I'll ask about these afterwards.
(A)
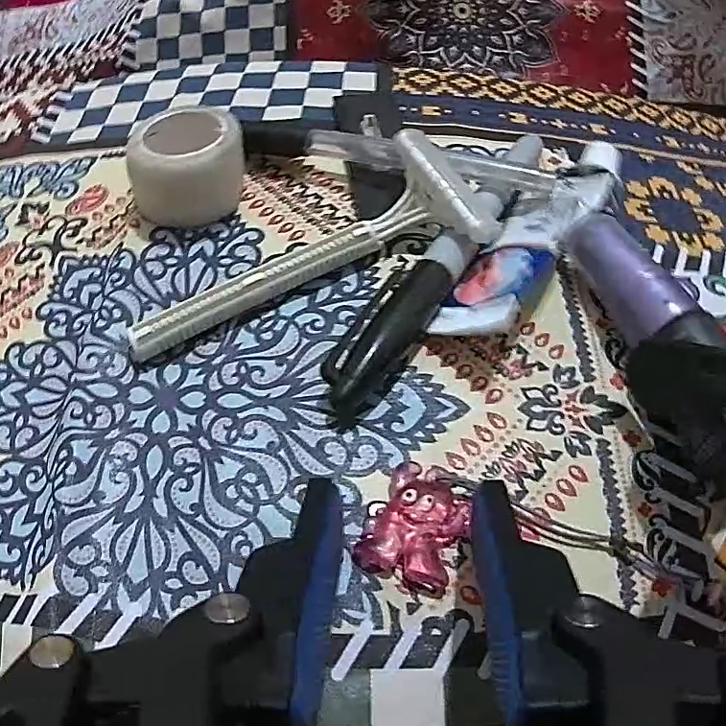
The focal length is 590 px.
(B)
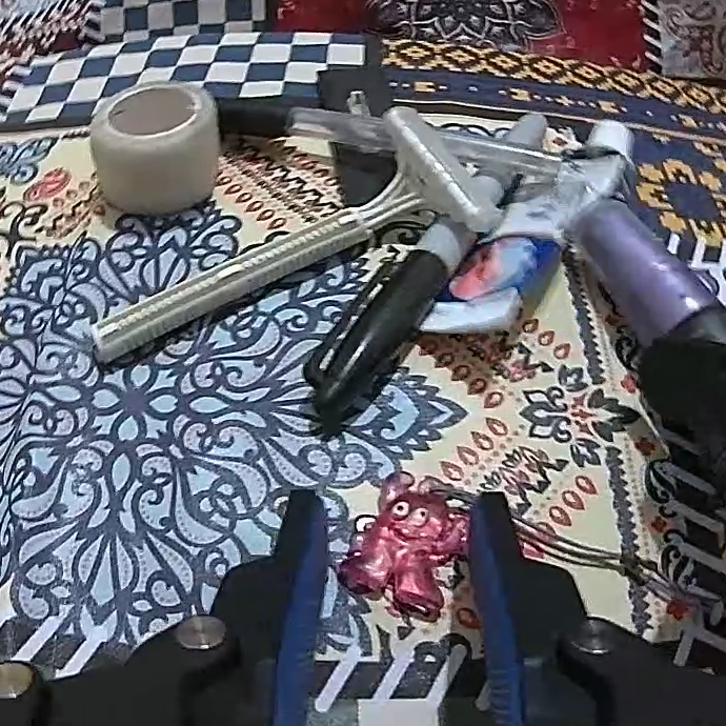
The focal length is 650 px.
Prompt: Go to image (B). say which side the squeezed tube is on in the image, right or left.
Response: right

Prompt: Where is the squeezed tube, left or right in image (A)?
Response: right

